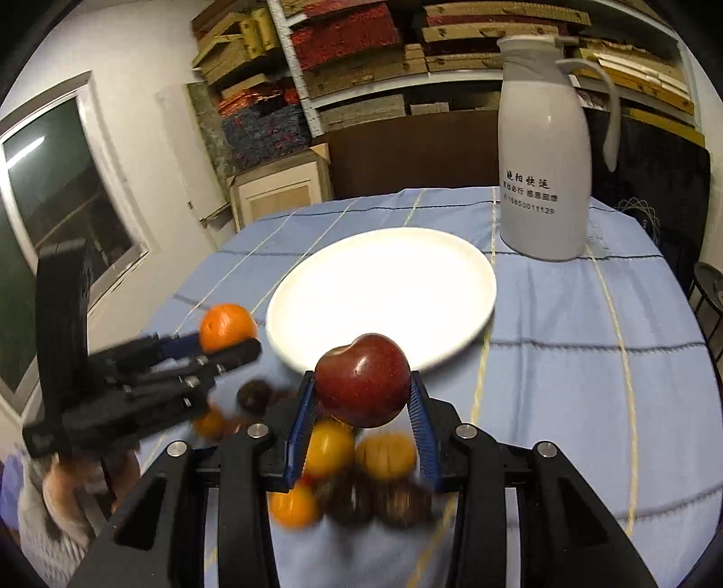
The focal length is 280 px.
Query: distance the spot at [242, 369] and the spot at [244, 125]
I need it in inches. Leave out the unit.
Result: 59.3
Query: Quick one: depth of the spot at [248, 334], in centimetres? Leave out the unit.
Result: 18.4
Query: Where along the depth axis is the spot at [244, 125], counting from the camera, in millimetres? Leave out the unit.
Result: 1199
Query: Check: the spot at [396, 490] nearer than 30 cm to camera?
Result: Yes
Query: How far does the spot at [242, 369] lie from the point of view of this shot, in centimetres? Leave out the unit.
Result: 30.2
